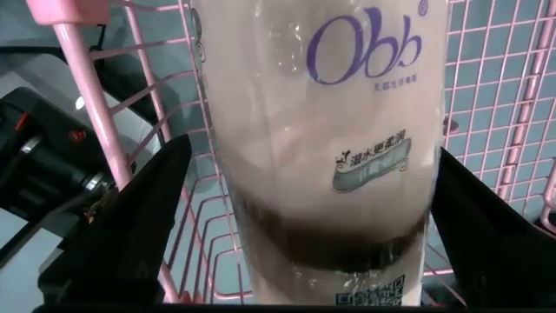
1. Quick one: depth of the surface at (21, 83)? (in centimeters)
54.3 centimeters from the camera.
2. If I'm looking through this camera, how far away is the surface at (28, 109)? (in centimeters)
Looks like 57.0 centimeters.
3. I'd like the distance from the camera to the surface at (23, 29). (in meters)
The surface at (23, 29) sits about 0.676 meters away.
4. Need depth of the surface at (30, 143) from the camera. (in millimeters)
Depth: 614 millimeters.
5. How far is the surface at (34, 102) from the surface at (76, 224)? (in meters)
Roughly 0.395 meters in a straight line.
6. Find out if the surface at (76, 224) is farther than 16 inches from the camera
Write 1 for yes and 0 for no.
1
